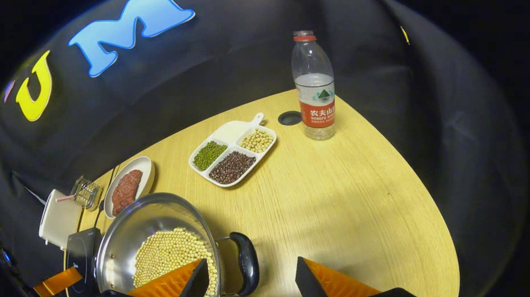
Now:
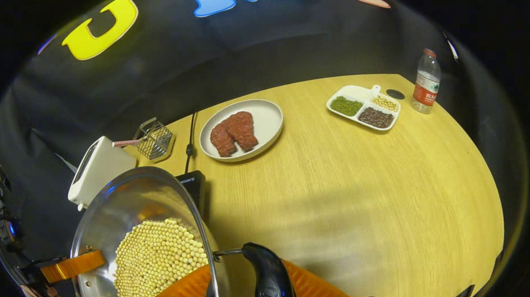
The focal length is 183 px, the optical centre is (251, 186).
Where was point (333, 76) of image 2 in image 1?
[226, 110]
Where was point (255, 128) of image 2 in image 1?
[139, 188]
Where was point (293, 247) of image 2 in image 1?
hidden
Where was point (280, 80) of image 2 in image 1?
[175, 126]
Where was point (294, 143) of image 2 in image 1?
hidden
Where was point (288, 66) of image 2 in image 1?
[178, 110]
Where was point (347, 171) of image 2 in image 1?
[179, 239]
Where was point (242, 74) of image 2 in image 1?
[142, 127]
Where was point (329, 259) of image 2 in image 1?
out of view
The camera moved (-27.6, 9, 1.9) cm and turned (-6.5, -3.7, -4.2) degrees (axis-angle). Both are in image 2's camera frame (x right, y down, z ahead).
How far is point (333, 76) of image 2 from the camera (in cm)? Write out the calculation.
Same point in image 1: (226, 110)
Lens distortion: too large to triangulate
Depth by eye ≈ 44.3 cm
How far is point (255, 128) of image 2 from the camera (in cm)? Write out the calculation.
Same point in image 1: (139, 188)
Lens distortion: too large to triangulate
Depth by eye ≈ 41.2 cm
